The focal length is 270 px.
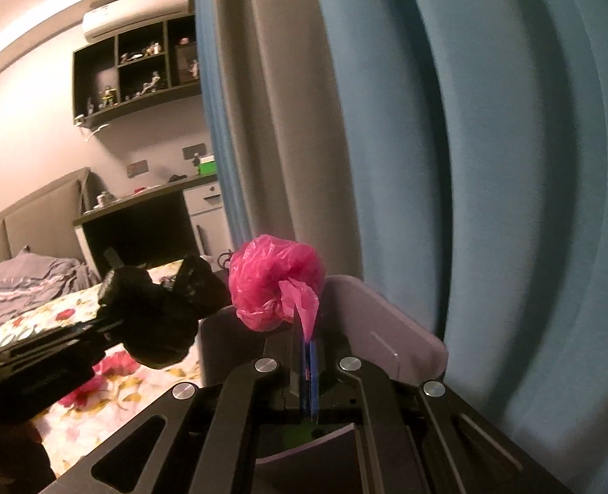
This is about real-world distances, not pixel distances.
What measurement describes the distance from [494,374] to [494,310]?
5.9cm

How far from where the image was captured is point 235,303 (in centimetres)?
15.8

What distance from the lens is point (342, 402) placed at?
0.226 feet

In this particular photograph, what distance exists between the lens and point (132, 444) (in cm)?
4.4

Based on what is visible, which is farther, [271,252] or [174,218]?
[174,218]

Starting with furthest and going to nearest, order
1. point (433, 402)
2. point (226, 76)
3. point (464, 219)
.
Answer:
1. point (226, 76)
2. point (464, 219)
3. point (433, 402)

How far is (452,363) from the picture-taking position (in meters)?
0.19

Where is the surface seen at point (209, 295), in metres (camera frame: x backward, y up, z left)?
(-0.183, -0.035, 0.068)

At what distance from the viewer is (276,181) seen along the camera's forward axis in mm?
450

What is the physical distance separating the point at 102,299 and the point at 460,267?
0.818ft

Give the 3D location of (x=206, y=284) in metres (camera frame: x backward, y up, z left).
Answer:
(-0.184, -0.027, 0.070)

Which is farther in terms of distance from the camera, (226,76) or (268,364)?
(226,76)

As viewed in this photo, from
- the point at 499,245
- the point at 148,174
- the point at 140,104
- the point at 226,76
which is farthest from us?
the point at 148,174

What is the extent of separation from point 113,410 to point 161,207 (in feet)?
4.75

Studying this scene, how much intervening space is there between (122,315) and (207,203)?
1.35 meters

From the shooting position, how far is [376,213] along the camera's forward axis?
0.949 ft

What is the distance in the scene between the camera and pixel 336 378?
79mm

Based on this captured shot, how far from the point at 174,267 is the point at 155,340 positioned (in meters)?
0.54

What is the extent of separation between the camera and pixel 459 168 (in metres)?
0.15

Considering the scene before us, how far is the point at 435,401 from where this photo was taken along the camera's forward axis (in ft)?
0.20

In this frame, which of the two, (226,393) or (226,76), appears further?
(226,76)

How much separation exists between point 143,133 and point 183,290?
1.98 meters

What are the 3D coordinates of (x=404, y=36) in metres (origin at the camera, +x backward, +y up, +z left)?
(-0.161, 0.176, -0.084)
